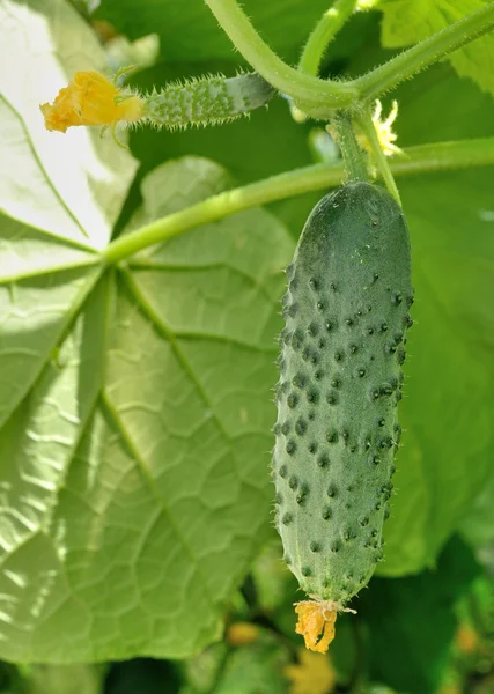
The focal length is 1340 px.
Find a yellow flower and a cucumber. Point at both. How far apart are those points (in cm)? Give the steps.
Yellow flower: pixel (90, 103), depth ≈ 33.7 cm
Cucumber: pixel (343, 390), depth ≈ 33.7 cm
Offset across the image ≈ 9.6 cm
Depth offset = 33.7 − 33.7 = 0.0 cm
Total distance = √(offset across the image² + depth offset²) = √(9.6² + 0.0²) = 9.6 cm
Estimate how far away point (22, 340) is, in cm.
46.0
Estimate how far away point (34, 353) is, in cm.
46.3
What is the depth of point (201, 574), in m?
0.499
